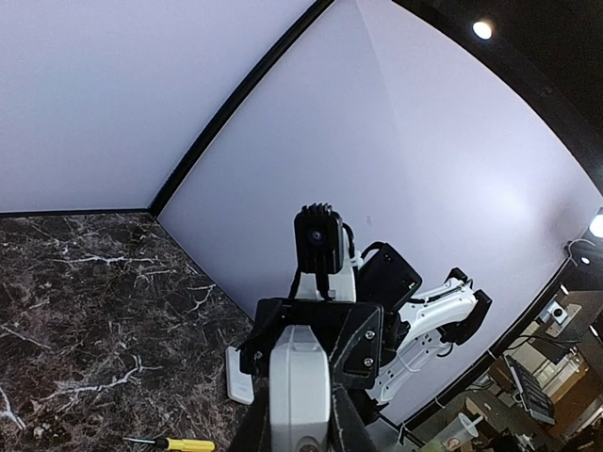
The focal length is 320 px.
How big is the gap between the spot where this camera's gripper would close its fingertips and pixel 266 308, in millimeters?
156

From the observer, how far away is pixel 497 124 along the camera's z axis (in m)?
0.70

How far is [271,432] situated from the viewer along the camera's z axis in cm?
6.9

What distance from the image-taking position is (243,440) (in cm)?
6.2

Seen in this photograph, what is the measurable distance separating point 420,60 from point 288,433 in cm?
91.1

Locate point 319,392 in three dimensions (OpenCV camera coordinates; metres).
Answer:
(0.007, 0.040, 0.072)

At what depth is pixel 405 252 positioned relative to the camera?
79.2 centimetres

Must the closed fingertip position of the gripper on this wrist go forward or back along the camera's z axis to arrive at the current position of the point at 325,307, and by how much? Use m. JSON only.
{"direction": "forward", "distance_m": 0.155}

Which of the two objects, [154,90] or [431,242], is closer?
[154,90]

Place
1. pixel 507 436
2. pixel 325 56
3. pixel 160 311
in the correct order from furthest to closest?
pixel 507 436, pixel 325 56, pixel 160 311

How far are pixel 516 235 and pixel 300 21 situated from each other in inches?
33.30

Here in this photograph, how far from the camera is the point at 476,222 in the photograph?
29.11 inches

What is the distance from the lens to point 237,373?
583mm

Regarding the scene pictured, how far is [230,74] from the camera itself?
0.79 metres

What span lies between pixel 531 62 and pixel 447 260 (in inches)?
85.41

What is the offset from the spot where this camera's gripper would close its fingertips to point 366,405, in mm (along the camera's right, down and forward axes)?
(144, 300, 472)

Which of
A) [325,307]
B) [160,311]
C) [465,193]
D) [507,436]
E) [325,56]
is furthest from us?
[507,436]

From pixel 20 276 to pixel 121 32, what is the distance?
443 millimetres

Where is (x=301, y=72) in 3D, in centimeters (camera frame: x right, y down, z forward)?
(2.4, -43.4, 83.4)

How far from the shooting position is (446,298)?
1.466 ft

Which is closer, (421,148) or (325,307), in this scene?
(325,307)

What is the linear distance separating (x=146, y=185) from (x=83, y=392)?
24.66 inches

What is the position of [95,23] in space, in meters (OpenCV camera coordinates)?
(-0.319, -0.329, 0.381)

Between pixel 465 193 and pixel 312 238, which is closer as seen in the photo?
pixel 312 238

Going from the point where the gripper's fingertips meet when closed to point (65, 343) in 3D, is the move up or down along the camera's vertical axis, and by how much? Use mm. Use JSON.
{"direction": "down", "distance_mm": 117}

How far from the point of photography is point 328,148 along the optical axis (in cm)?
82.8

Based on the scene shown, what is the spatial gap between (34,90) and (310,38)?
2.373 ft
